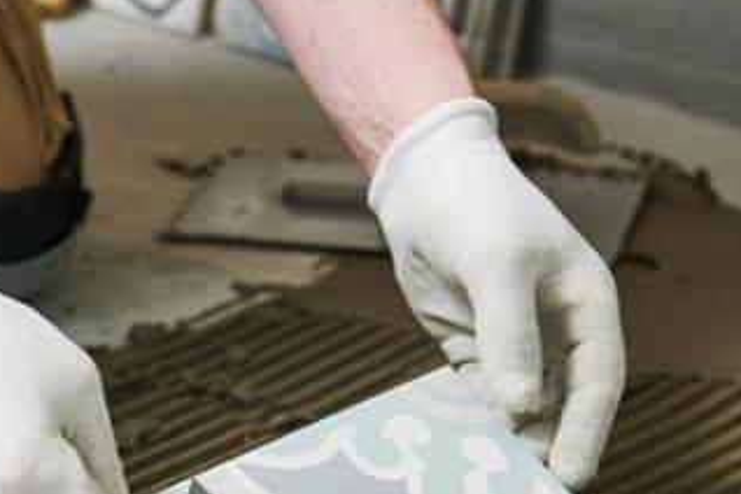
* **the white work glove at (x=504, y=285) camera distance:** 4ft
